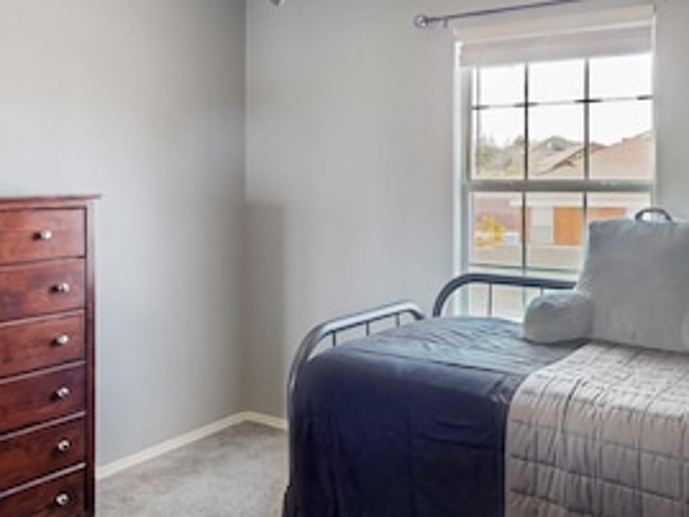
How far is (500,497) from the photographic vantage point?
2136 millimetres

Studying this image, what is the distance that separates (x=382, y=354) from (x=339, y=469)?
40cm

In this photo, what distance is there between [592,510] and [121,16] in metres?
2.83

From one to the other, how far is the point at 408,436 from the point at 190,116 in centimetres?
217

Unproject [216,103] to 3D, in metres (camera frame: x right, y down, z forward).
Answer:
(-0.70, -0.86, 3.86)

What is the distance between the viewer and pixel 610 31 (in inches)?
114

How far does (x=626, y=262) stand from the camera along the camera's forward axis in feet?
8.59

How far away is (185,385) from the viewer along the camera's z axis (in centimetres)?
384

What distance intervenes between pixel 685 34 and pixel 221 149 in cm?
236

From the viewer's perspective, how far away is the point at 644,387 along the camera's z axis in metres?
2.08

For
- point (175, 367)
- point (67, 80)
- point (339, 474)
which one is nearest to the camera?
point (339, 474)

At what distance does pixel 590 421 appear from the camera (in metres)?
1.96

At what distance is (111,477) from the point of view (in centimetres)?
344

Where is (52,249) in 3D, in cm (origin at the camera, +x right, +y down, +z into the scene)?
(-108, -5, 266)

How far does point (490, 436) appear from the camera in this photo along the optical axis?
214 cm

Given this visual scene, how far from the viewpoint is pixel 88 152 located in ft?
10.7

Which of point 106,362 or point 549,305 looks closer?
point 549,305

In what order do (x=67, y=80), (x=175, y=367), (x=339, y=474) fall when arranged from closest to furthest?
(x=339, y=474)
(x=67, y=80)
(x=175, y=367)

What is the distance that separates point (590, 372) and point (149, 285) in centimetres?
220

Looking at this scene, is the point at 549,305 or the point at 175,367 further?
the point at 175,367

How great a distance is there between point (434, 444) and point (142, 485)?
1.67m

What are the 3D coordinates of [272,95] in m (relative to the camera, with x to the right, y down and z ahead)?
(-0.40, -0.91, 3.91)
